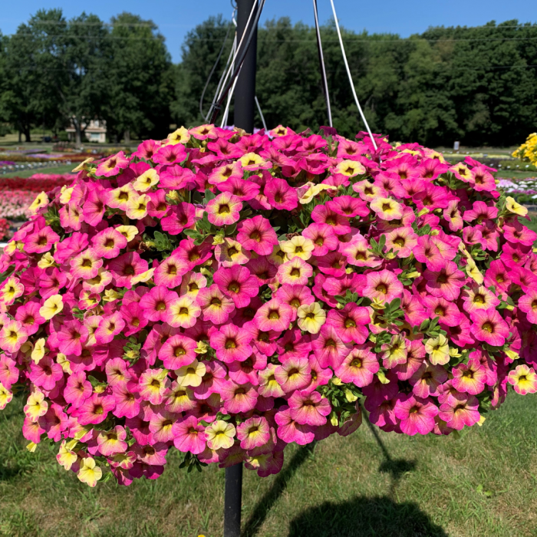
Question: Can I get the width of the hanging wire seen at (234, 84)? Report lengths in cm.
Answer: About 0.3cm.

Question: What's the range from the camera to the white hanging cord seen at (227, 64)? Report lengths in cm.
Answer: About 108.3cm.

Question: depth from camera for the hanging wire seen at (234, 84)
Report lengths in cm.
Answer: About 96.8cm.

